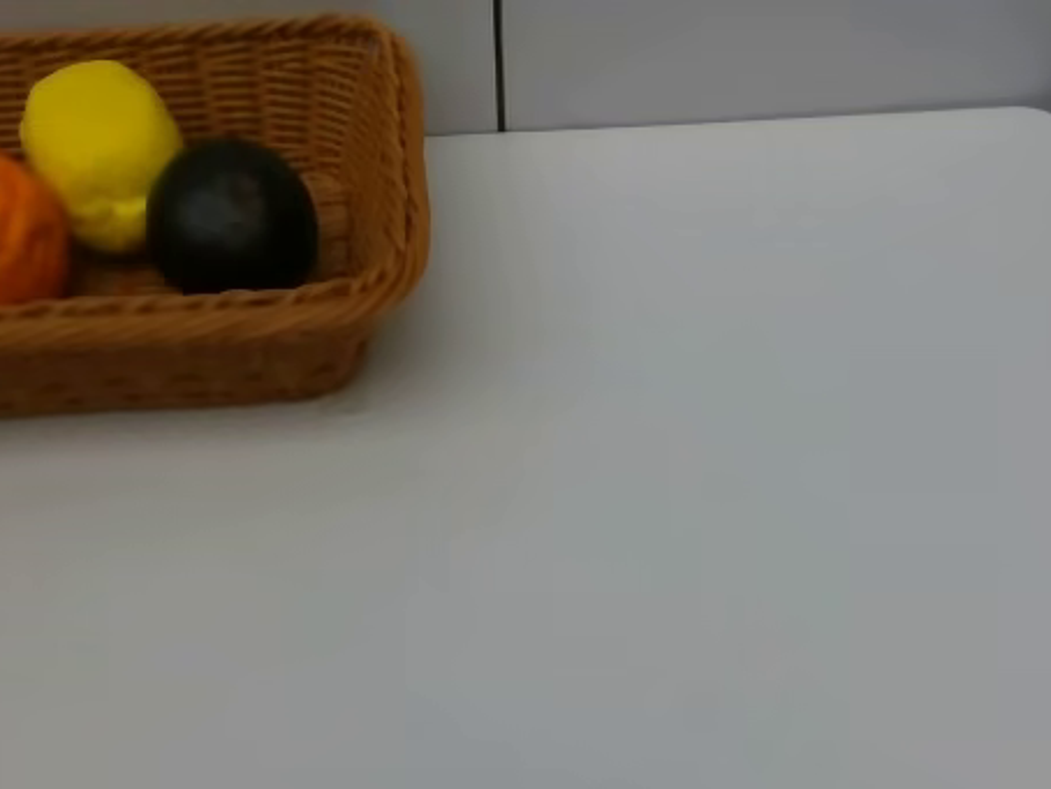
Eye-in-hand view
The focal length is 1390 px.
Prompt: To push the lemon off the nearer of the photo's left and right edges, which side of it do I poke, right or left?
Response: right

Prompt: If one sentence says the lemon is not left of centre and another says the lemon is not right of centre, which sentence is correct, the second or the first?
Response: the second

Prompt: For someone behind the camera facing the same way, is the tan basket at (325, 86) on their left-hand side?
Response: yes

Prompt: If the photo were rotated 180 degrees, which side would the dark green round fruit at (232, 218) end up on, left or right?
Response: right

